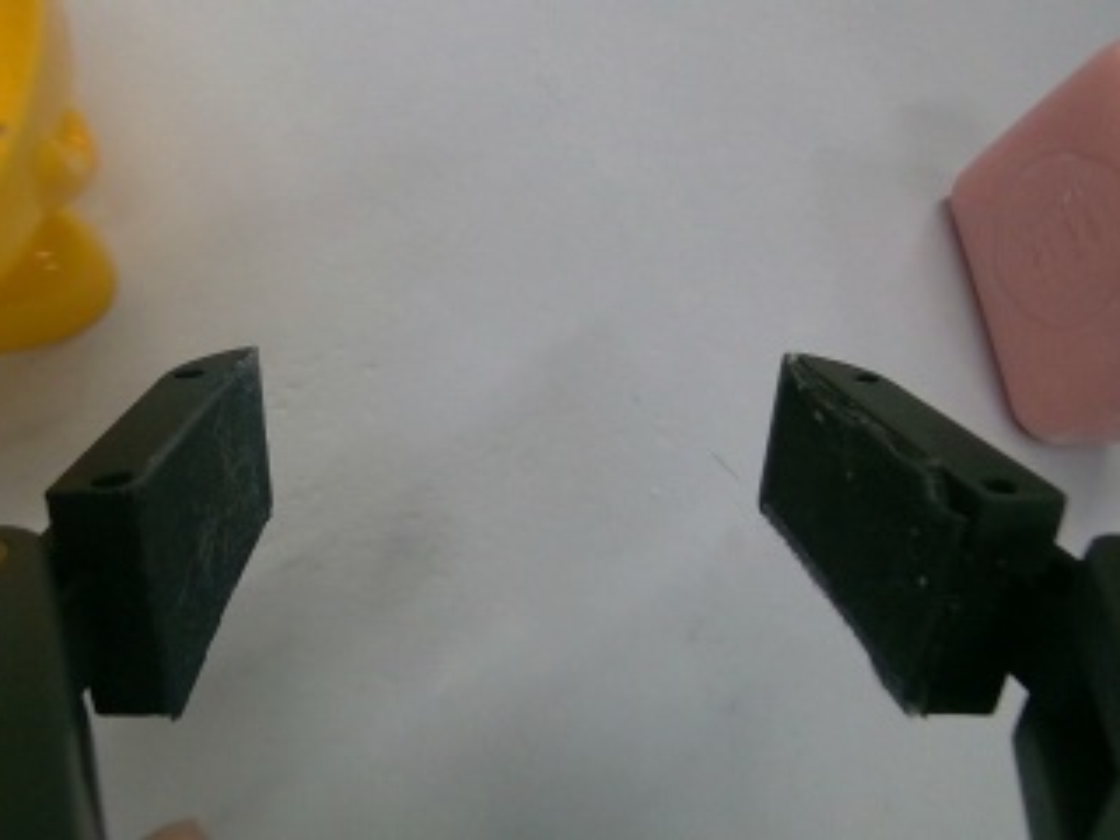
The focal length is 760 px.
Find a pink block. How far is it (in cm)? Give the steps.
Position in the image: (1079, 201)
Edges: (1079, 71), (1079, 442)
Size in pixels = 442 - 71 = 371 px
Physical size ≈ 8.2 cm
Depth = focal length * physical size / size in pixels = 760 * 8.2 / 371 = 16.8 cm
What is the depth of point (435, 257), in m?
0.17
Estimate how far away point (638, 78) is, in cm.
20.5
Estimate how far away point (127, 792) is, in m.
0.12
